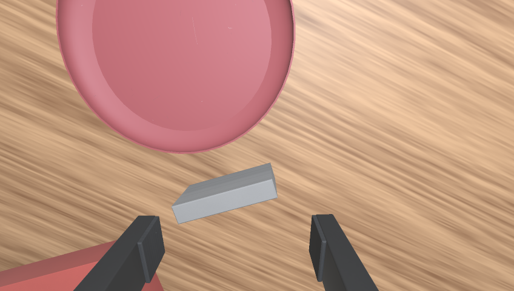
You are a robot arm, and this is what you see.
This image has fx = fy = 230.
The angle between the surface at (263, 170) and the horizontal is 90°.
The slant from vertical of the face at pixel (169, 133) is 68°.
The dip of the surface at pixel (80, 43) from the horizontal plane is 28°.
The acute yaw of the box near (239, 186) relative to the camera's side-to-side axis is 17°.
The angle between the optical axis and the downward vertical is 12°.
